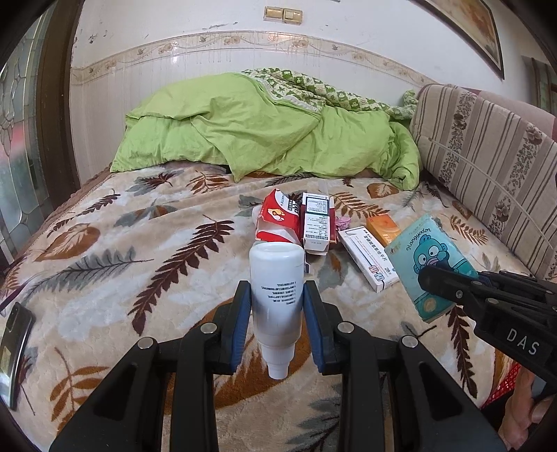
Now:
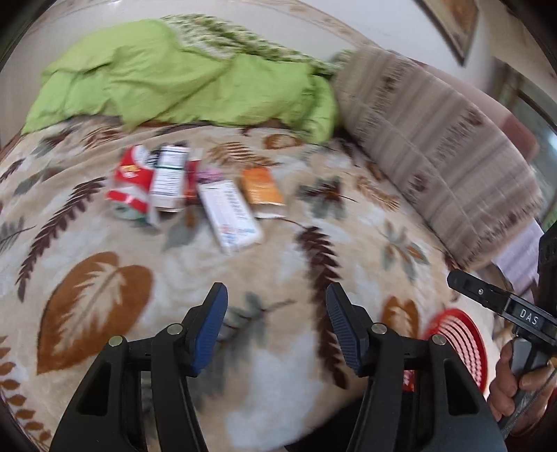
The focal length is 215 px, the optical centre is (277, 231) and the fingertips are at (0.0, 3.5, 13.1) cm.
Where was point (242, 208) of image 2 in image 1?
[382, 251]
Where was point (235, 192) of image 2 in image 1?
[372, 237]
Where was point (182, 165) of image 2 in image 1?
[326, 212]
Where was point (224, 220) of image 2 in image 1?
[371, 262]
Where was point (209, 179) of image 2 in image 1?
[341, 227]
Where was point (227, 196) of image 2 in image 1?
[368, 241]
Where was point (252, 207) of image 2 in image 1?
[387, 250]
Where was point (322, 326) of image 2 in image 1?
[456, 344]
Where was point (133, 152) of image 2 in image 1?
[276, 197]
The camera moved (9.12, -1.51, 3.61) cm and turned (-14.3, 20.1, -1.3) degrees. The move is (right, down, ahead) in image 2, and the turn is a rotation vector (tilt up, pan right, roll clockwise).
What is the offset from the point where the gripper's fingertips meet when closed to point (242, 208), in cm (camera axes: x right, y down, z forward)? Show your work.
Same point in image 1: (382, 251)
Lens distortion: too large to triangulate
Estimated depth ≈ 28.0 cm
Right of the camera = (x - centre x) × depth / focal length = (242 - 277) × 28.0 / 215 = -4.6 cm
Down from the camera = (y - centre y) × depth / focal length = (208 - 231) × 28.0 / 215 = -3.0 cm
From the fingertips = (right, down, depth) - fingertips = (-4.6, -3.0, 28.0) - (0.0, 3.5, 13.1) = (-4.6, -6.5, 14.9) cm
If I closed now, would that point be between the fingertips? no
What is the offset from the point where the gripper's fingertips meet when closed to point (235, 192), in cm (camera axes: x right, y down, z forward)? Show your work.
Same point in image 1: (372, 237)
Lens distortion: too large to triangulate
Estimated depth ≈ 29.5 cm
Right of the camera ≈ -5.9 cm
Down from the camera ≈ -5.5 cm
From the fingertips = (right, down, depth) - fingertips = (-5.9, -5.5, 29.5) - (0.0, 3.5, 13.1) = (-5.9, -9.0, 16.4) cm
If I closed now, would that point be between the fingertips? no
